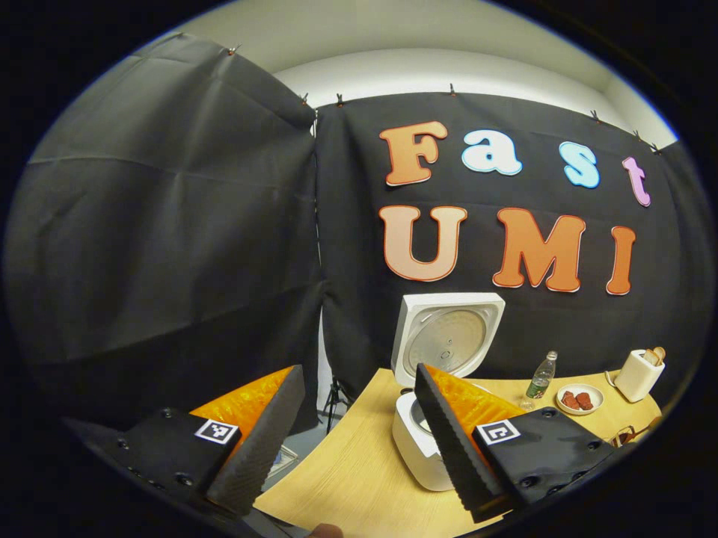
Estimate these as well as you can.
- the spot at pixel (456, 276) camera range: 30.9in
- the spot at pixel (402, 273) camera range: 34.1in
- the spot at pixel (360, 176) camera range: 36.9in
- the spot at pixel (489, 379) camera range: 26.7in
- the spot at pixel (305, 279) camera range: 35.3in
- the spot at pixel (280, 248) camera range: 29.8in
